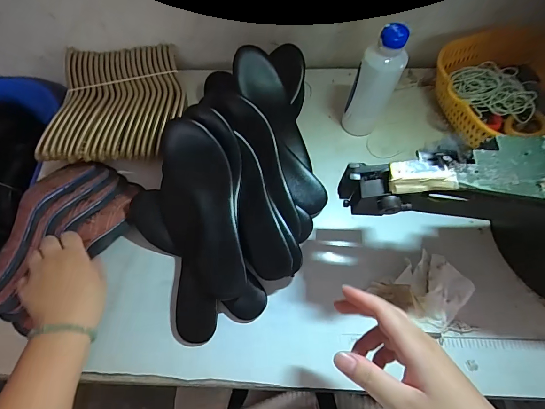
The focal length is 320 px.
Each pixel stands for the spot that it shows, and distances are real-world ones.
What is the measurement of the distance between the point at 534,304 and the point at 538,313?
1.1 cm

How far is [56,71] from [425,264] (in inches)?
28.70

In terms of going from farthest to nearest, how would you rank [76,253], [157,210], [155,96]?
[155,96] → [157,210] → [76,253]

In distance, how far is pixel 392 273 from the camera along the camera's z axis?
448 mm

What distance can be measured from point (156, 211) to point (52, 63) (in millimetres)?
401

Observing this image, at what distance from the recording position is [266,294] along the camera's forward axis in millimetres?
436

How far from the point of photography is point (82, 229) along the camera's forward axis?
0.436 meters

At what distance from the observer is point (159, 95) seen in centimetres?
49.8

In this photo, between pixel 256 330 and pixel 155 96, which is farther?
pixel 155 96

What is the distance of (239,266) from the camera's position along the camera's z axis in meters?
0.415

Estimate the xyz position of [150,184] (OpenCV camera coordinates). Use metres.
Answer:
(-0.194, -0.031, 0.499)

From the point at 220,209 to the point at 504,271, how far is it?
39.7cm

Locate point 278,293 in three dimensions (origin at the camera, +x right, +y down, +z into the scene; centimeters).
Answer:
(0.7, 12.2, 44.2)

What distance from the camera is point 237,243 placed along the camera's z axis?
413mm

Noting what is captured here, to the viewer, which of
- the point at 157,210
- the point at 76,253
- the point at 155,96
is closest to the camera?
the point at 76,253

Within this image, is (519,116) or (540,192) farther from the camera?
(519,116)

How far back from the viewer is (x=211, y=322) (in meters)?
0.416

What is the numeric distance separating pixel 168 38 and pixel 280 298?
492 millimetres

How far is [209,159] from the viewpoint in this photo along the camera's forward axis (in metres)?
0.411

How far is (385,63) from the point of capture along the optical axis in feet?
1.420

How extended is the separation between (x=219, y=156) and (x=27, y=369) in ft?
0.995

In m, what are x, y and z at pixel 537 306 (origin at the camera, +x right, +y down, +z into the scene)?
(0.346, 0.134, 0.445)
